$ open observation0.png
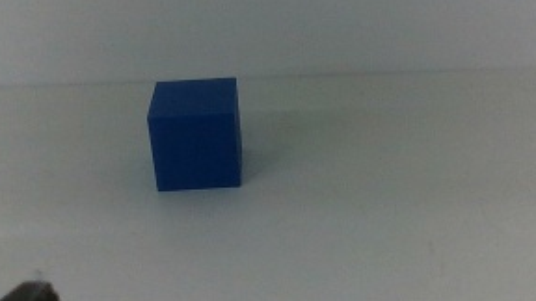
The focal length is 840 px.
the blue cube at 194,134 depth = 490 millimeters
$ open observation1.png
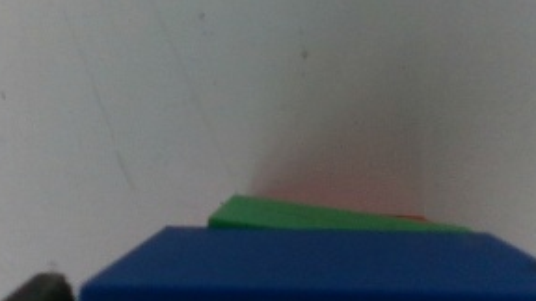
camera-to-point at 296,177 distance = 236 millimeters
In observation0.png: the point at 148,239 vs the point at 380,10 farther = the point at 380,10
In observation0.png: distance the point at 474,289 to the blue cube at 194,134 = 179 millimeters
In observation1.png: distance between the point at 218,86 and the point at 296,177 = 34 millimeters
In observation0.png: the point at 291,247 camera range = 456 millimeters
